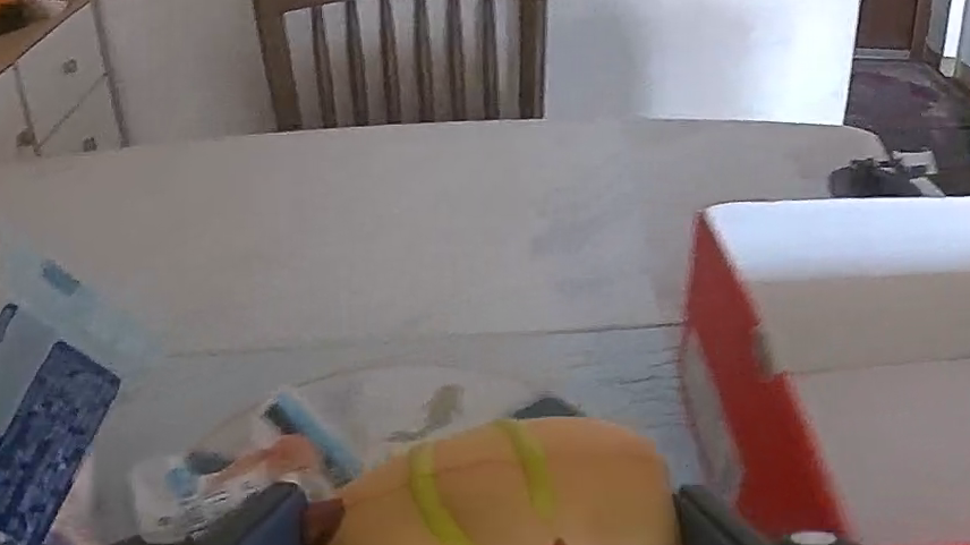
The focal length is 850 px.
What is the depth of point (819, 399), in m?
0.439
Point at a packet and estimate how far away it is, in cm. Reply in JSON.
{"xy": [25, 425], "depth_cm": 17.7}
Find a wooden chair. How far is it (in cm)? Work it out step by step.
Pixel: (403, 40)
Endpoints: (258, 41), (548, 28)
Size in the image = √((548 − 258)² + (41 − 28)²) = 290 px
Physical size ≈ 45.3 cm
Depth = focal length × physical size ÷ size in the image = 850 × 45.3 ÷ 290 = 132.8 cm
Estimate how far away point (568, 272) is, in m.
0.552
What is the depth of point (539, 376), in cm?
47.1
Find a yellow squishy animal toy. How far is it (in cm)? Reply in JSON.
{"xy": [501, 535], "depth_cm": 13.6}
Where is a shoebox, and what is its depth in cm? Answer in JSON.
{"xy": [964, 400], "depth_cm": 43.0}
